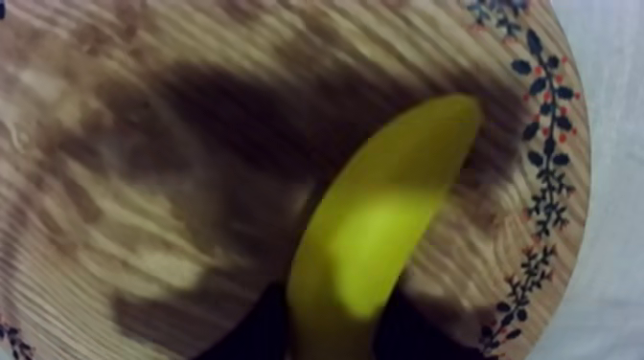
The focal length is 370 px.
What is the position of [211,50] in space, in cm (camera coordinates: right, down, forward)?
(-3.7, -4.5, 11.5)

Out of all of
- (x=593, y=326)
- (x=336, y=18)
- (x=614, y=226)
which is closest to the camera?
(x=336, y=18)

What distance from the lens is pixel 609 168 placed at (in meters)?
0.14

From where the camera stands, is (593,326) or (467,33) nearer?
(467,33)

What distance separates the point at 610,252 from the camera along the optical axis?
161mm

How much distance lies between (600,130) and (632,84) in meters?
0.03

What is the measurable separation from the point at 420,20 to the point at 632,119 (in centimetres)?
12.7

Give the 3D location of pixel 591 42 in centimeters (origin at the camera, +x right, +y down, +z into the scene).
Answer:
(11.8, -6.2, 12.2)

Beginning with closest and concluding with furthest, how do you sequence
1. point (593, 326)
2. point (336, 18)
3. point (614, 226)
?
point (336, 18), point (614, 226), point (593, 326)

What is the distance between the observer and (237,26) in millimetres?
113

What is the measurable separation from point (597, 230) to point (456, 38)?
0.13m

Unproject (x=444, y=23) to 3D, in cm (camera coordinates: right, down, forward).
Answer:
(4.2, -5.5, 11.5)

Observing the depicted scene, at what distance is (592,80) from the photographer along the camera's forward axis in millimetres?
128

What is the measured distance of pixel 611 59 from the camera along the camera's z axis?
126 millimetres

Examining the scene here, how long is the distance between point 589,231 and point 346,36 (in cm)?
15.5

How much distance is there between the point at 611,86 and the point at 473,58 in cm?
8.4

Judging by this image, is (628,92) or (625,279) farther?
(625,279)

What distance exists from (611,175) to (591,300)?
8.1 centimetres

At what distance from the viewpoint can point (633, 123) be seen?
0.447 ft

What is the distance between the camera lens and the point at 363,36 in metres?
0.12

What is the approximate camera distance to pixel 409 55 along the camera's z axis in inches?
4.64

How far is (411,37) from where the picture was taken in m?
0.12
